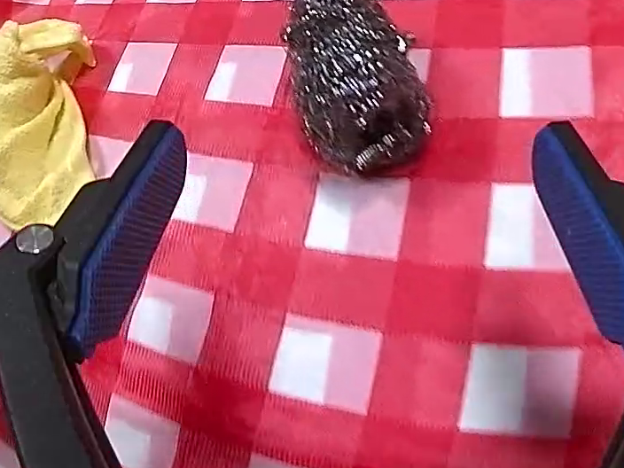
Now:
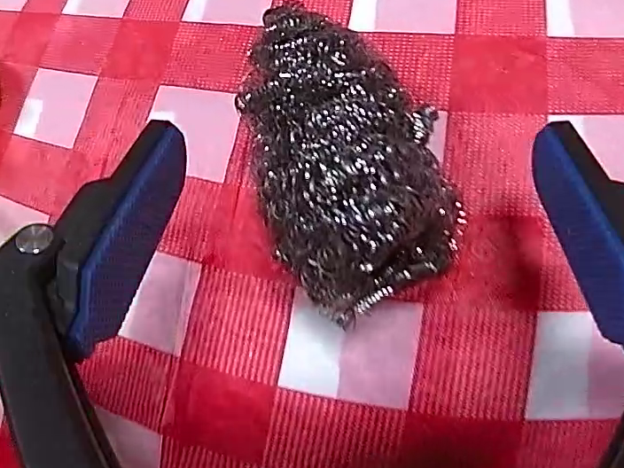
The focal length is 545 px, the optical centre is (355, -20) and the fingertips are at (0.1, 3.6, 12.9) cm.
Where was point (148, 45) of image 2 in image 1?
[215, 19]
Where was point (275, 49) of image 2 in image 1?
[307, 0]
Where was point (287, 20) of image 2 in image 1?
out of view
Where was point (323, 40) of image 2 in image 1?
out of view
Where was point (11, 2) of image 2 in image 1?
out of view
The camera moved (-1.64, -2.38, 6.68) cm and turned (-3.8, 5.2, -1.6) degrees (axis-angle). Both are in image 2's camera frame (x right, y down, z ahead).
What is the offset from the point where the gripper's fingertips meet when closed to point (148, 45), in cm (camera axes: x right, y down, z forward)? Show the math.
Match in image 1: (215, 19)
Lens distortion: small
Without the rotation = (215, 19) rotated by (3.8, -5.2, 1.6) degrees = (161, -21)
Parallax in y = -21 − 45 = -66 px
Pixels from centre = -21 − (-20) = -1 px
Depth = (focal length × move down − pixels from centre × move ahead) / parallax = (545 × (-2.38) − (-1) × 6.68) / (-66) = (-1297.1 − (-6.68)) / (-66) = -1290.42 / (-66) = 19.6 cm
Right of the camera ≈ -7.9 cm
Down from the camera ≈ 2.5 cm
Offset = (right, down, depth) − fingertips = (-7.9, 2.5, 19.6) − (0.1, 3.6, 12.9) = (-8.0, -1.1, 6.7) cm
Between the fingers? no
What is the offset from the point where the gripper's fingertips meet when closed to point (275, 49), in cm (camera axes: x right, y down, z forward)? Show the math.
Match in image 1: (307, 0)
Lens distortion: small
Without the rotation = (307, 0) rotated by (3.8, -5.2, 1.6) degrees = (257, -38)
Parallax in y = -38 − 49 = -87 px
Pixels from centre = -38 − (-20) = -18 px
Depth = (focal length × move down − pixels from centre × move ahead) / parallax = (545 × (-2.38) − (-18) × 6.68) / (-87) = (-1297.1 − (-120.24)) / (-87) = -1176.86 / (-87) = 13.5 cm
Right of the camera = (x − centre x) × depth / focal length = (275 − 355) × 13.5 / 545 = -2.0 cm
Down from the camera = (y − centre y) × depth / focal length = (49 − (-20)) × 13.5 / 545 = 1.7 cm
Offset = (right, down, depth) − fingertips = (-2.0, 1.7, 13.5) − (0.1, 3.6, 12.9) = (-2.1, -1.9, 0.6) cm
Between the fingers? maybe
